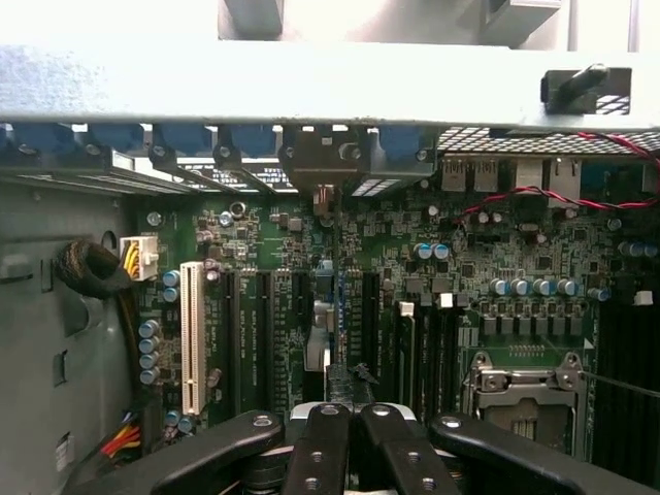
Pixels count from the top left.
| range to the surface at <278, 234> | 0.236 metres |
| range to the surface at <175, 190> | 0.206 metres |
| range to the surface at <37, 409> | 0.165 metres |
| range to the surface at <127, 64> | 0.083 metres |
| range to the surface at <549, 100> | 0.085 metres |
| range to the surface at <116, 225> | 0.224 metres |
